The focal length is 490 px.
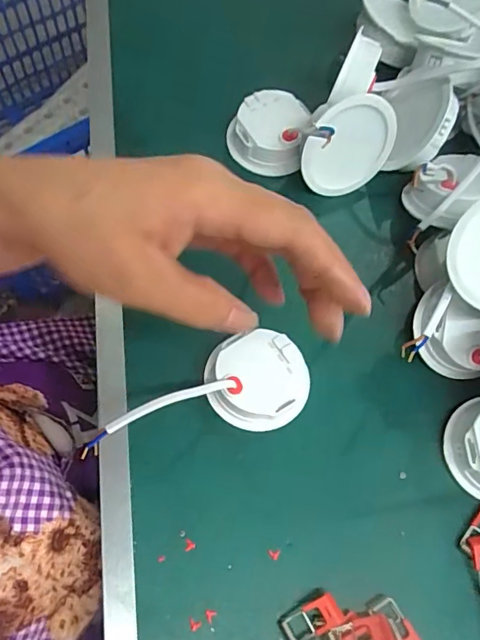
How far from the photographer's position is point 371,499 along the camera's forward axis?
315 mm

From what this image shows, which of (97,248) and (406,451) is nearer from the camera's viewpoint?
(97,248)

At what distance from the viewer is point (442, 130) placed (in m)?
0.387

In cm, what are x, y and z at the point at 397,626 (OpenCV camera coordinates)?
(9.6, 18.8, 27.9)

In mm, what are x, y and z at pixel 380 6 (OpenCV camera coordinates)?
(114, -253, 470)

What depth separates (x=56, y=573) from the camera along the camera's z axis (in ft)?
0.980

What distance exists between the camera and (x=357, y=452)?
1.073 feet

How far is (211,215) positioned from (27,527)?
235 mm

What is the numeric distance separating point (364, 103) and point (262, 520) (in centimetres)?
29.3

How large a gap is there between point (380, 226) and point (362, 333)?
9.6 centimetres

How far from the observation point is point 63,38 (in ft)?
4.480

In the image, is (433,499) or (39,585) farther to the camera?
(433,499)

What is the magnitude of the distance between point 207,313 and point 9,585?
0.697 feet

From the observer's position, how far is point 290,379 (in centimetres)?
32.7

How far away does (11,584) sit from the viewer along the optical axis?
0.264 meters

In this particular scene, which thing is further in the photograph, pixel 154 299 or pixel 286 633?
pixel 286 633

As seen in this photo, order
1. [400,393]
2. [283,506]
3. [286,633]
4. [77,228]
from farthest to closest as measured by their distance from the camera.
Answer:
1. [400,393]
2. [283,506]
3. [286,633]
4. [77,228]

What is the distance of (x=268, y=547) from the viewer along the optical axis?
294 millimetres

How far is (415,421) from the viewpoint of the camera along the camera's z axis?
1.123 ft

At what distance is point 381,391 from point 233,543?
0.488 feet

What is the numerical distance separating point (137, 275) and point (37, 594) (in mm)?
228

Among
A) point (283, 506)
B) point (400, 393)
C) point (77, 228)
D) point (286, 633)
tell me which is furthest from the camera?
point (400, 393)

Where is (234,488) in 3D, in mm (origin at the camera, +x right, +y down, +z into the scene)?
(-4, 114, 309)
